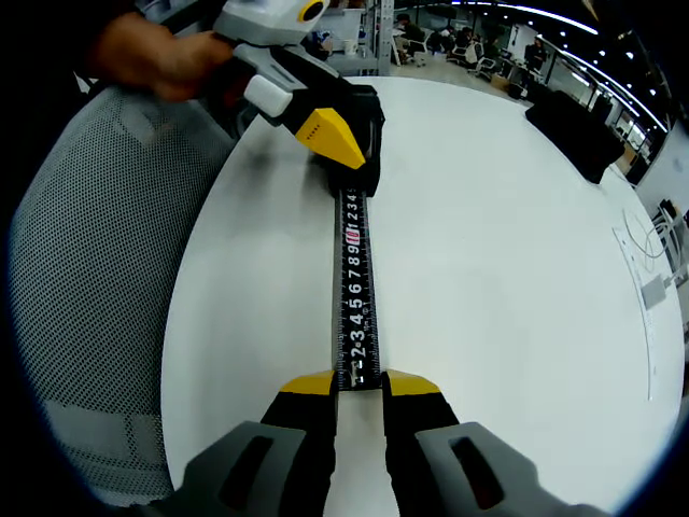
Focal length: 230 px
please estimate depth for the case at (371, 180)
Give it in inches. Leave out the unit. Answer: 6.9
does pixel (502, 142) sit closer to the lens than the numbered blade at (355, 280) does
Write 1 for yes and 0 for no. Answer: 0
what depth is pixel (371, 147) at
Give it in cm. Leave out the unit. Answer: 15.3
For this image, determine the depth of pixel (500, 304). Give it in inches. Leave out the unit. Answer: 5.6
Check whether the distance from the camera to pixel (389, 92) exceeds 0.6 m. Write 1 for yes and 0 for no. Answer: 0
